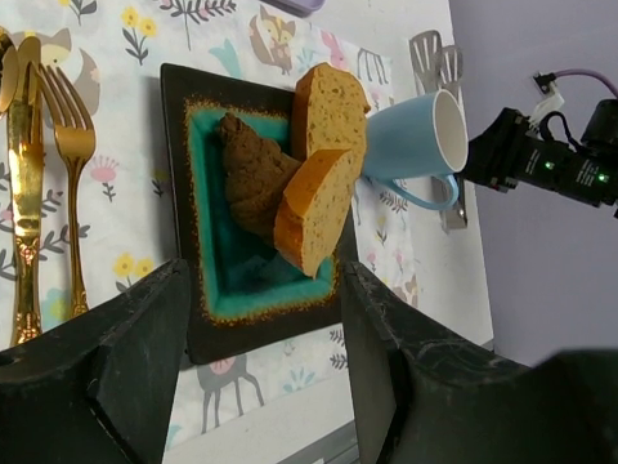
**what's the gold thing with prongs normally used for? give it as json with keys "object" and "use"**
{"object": "fork", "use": "picking up and eating food"}

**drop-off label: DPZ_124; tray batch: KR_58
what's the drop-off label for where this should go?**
DPZ_124

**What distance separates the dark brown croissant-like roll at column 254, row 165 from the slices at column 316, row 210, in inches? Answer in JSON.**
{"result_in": 2.4}

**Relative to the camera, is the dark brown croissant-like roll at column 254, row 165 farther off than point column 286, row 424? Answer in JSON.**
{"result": false}

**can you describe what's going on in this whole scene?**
a table with a cloth printed with animals and flowers is set with a dark-rimmed teal plate holding bread and a brown roll-like item. a light blue mug lies on its side next to the plate, and gold cutlery is on the left. black gripper fingers reach in from the bottom, and part of another robot arm shows on the right.

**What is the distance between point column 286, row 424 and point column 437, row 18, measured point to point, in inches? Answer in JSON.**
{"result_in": 25.8}

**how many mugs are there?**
just one

